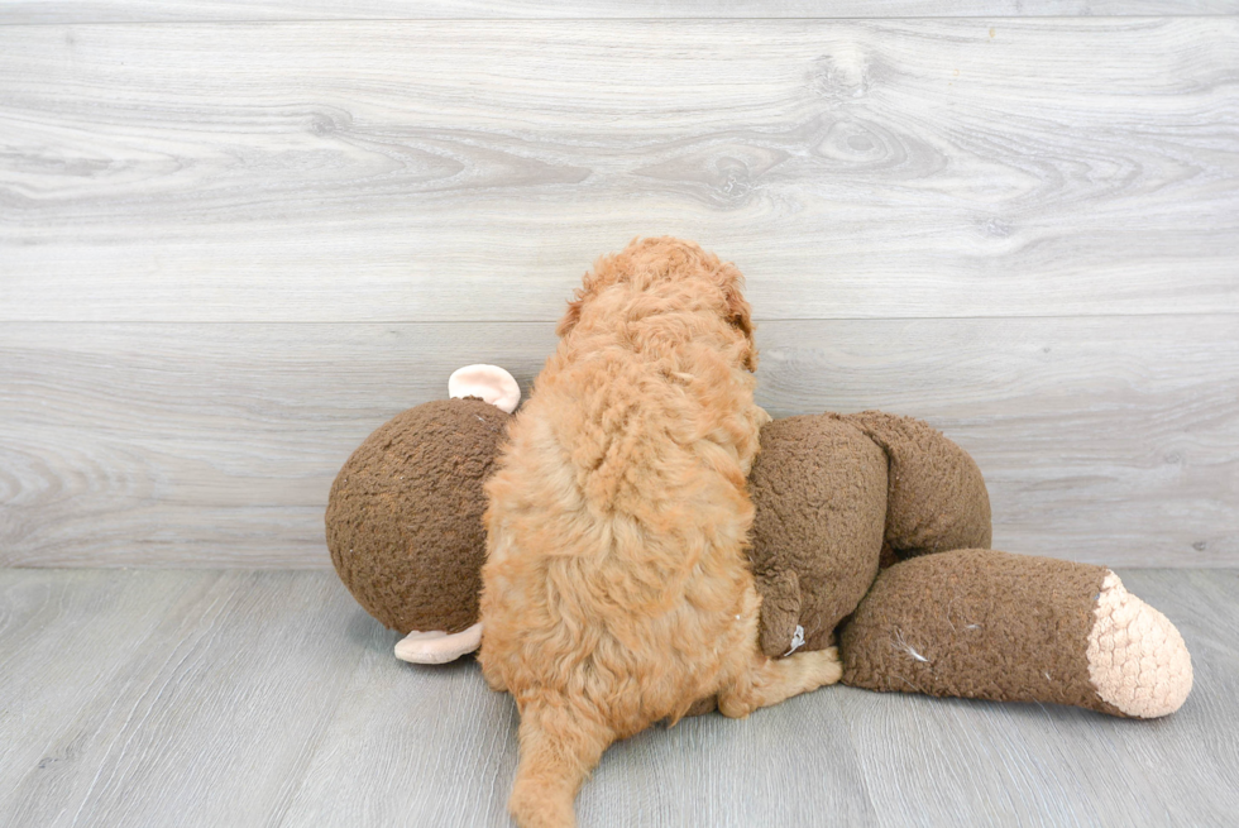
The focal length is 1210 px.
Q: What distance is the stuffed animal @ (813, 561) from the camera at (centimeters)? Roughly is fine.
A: 76
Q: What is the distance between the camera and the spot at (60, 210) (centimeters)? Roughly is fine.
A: 92
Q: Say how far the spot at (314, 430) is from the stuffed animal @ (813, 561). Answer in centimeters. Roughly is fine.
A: 41
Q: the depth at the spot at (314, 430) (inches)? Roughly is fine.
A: 37
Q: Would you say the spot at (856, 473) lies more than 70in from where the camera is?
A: no
